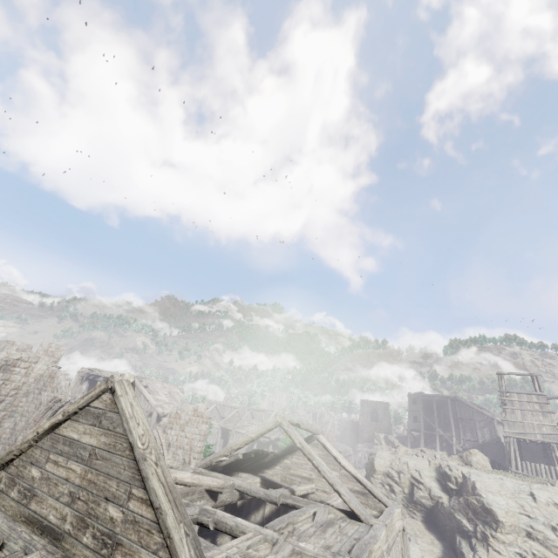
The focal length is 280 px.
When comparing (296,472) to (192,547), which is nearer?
(192,547)

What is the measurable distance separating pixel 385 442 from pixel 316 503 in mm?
39985

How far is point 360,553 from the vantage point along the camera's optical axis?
7.44 m

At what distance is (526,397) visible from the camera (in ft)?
82.6

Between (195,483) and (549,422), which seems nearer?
(195,483)

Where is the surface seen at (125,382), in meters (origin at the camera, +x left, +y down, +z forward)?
(3.67, 2.46, 6.65)

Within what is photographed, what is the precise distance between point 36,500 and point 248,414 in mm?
44290

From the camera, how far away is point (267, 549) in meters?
7.19

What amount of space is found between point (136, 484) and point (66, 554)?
1.73 m

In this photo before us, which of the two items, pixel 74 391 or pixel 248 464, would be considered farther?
pixel 74 391

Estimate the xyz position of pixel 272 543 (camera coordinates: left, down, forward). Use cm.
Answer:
(18, 711, 750)

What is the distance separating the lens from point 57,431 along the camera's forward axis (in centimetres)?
677

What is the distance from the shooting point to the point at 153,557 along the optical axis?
173 inches

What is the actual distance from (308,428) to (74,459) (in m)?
12.4

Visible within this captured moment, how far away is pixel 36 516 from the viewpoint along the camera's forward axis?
5.85 meters

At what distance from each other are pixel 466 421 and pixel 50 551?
52742 mm

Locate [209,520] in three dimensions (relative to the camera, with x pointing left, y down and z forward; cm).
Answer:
(207, 718, 831)

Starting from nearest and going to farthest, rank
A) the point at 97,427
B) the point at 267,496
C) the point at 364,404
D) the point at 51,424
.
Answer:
the point at 97,427
the point at 51,424
the point at 267,496
the point at 364,404

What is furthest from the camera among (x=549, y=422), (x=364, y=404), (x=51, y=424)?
(x=364, y=404)

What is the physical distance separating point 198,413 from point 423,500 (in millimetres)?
17570

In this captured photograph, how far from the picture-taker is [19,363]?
2028 centimetres

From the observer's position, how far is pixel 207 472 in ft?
45.6

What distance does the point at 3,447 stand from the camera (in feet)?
62.3
